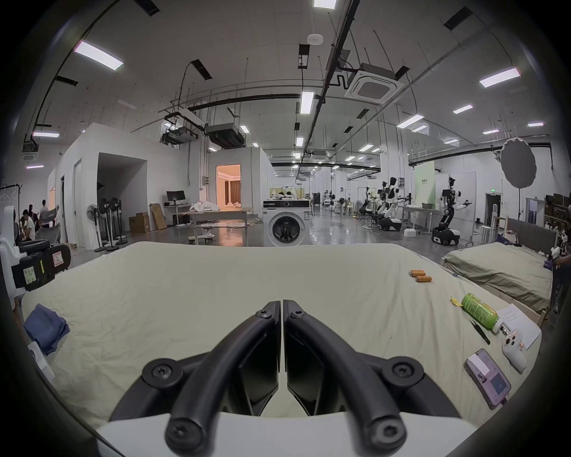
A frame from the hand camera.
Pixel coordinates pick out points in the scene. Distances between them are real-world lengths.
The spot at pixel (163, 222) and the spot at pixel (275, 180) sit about 214.8 in from each other.
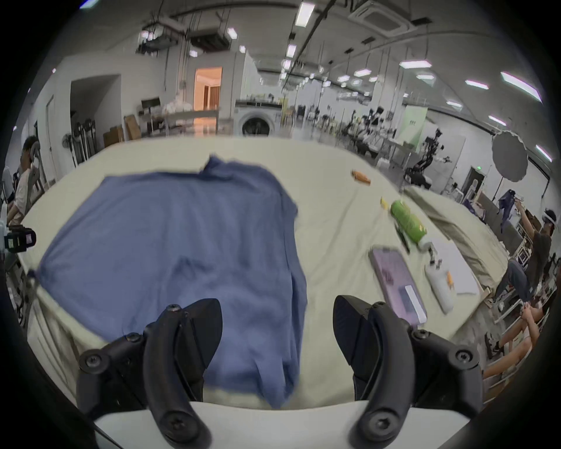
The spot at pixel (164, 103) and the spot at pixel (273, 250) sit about 293.2 in from each other.
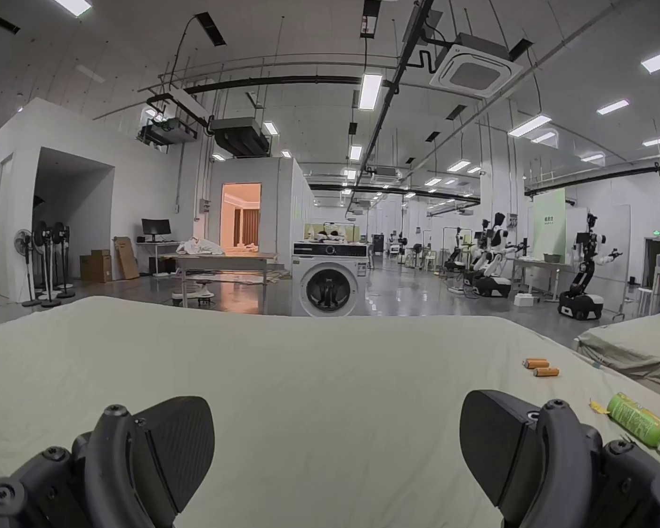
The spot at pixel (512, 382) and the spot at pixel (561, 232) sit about 199.8 in from each other.
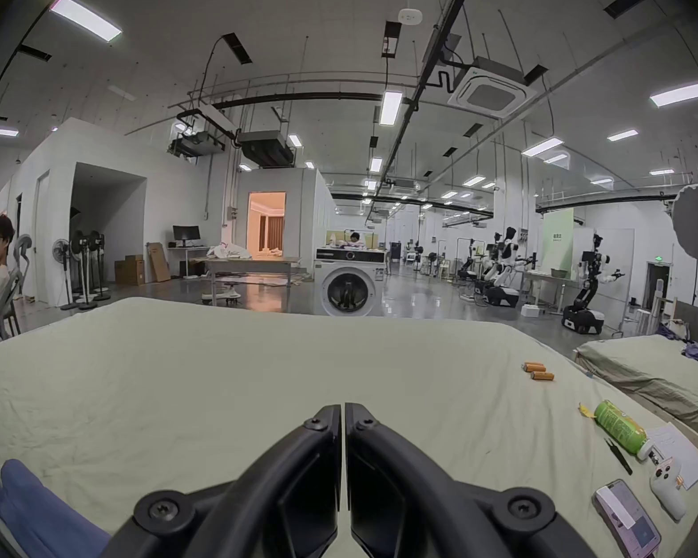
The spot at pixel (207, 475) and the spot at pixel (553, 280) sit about 217.1 in from each other.
